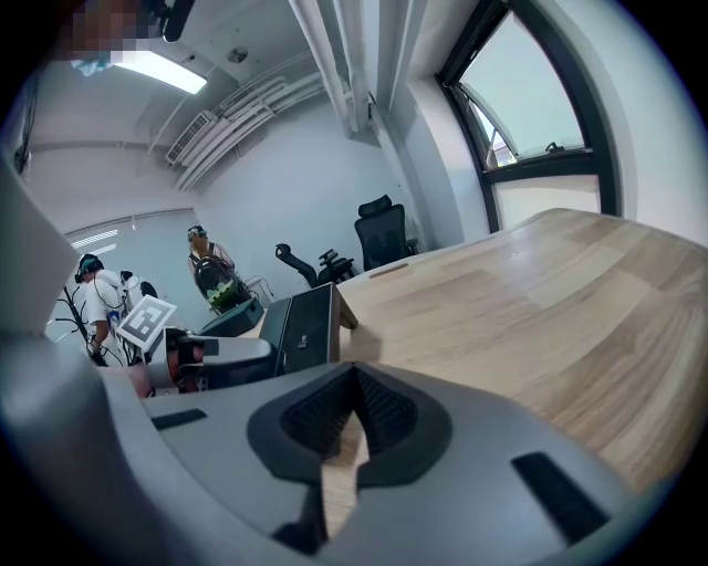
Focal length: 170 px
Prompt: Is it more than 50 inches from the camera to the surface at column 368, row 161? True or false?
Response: True.

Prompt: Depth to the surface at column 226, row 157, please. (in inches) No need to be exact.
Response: 75 inches.

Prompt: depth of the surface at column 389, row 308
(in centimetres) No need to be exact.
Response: 29 centimetres.

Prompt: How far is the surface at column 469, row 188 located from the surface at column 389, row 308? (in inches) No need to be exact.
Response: 49 inches.

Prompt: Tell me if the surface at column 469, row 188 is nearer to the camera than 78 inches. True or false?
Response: True.

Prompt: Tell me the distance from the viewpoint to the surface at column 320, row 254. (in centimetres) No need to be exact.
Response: 237 centimetres.

